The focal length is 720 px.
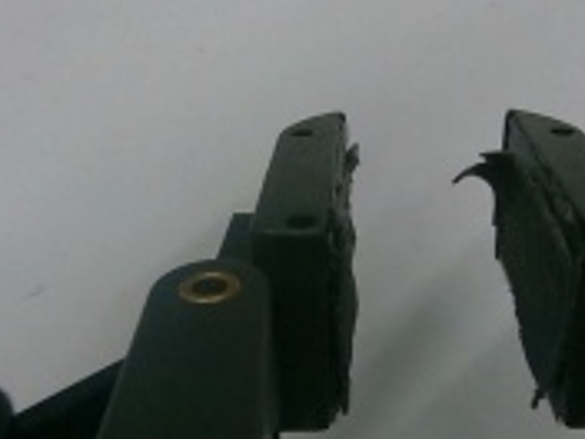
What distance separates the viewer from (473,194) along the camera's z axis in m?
0.137

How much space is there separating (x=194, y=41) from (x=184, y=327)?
10.2 centimetres

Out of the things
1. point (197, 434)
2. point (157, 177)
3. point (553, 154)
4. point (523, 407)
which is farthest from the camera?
point (157, 177)

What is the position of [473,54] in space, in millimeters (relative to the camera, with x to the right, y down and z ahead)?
(39, -35, 150)

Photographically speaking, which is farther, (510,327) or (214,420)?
(510,327)

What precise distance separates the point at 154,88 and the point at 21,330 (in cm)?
5.5

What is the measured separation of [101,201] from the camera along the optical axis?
14.6 cm

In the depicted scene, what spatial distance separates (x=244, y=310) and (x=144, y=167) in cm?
8.1

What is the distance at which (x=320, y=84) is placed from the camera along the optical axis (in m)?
0.151

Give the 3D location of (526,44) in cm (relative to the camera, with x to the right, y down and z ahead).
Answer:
(5.1, -3.8, 14.9)

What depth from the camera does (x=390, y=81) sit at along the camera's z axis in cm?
14.9

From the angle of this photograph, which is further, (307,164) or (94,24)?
(94,24)

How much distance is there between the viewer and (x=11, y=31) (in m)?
0.166

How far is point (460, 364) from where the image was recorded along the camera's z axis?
0.124 m

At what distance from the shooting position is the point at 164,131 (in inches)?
5.93

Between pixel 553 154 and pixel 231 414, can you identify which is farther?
pixel 553 154

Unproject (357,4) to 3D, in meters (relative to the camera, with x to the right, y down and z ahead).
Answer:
(0.015, -0.048, 0.159)

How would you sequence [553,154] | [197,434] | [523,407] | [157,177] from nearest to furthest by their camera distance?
[197,434]
[553,154]
[523,407]
[157,177]

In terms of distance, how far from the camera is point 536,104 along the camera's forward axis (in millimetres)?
143

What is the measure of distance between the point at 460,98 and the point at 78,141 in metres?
0.079

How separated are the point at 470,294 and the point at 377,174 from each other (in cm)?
3.0

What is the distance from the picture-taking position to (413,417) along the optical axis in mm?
121

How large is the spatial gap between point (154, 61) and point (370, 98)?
0.156 feet
